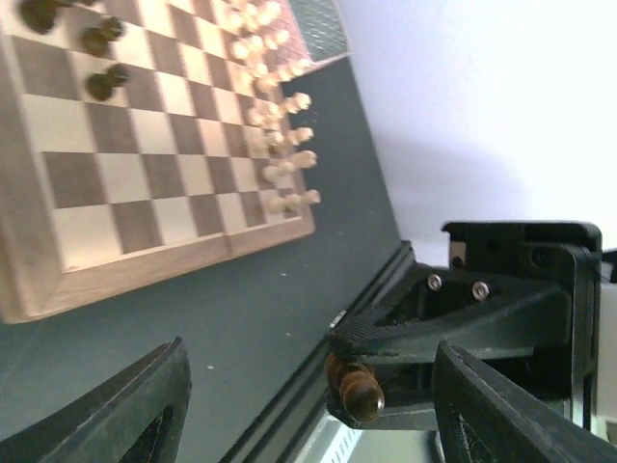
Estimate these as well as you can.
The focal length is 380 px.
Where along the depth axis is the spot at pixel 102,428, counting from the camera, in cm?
Its depth is about 5.8cm.
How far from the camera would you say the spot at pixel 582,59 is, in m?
Around 0.599m.
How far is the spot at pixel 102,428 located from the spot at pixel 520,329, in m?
They're about 0.118m apart.
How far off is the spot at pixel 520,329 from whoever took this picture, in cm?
Approximately 12.1cm.
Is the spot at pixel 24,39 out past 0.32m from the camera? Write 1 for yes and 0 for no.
0
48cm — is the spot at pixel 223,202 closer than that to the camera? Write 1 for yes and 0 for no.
1
